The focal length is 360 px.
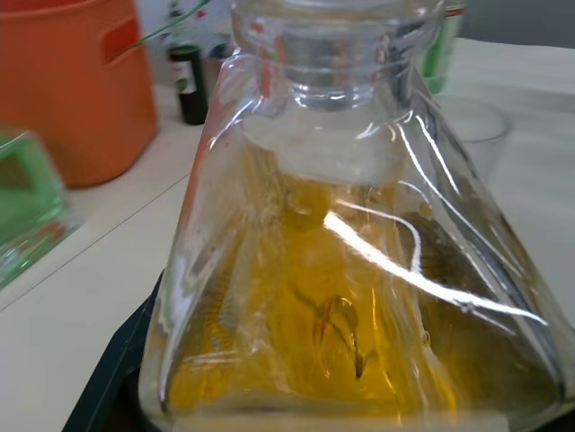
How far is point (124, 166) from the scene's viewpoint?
0.339 m

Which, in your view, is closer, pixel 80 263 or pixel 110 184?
pixel 80 263

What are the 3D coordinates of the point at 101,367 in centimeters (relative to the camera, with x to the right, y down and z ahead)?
(-3.3, 2.7, 6.3)

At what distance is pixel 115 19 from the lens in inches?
11.97

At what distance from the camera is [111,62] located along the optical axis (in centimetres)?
29.9

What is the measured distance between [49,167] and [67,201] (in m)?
0.031

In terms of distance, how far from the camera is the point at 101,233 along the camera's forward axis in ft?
0.943

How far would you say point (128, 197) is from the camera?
0.322m

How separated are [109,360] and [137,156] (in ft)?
1.096

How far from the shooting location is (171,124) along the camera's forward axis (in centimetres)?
43.3

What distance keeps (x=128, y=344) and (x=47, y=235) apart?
255 mm

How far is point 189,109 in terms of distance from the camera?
41.0 cm

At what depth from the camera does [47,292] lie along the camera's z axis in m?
0.242

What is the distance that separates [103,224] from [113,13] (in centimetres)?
18.0

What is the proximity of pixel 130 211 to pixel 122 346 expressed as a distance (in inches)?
10.52

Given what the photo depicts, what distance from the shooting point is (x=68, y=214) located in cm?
28.3

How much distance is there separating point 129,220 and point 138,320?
252mm

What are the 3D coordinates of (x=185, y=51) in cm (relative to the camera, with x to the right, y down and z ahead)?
(-10.8, -17.5, 37.5)

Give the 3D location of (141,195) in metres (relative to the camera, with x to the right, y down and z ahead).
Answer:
(-0.133, -0.019, 0.324)
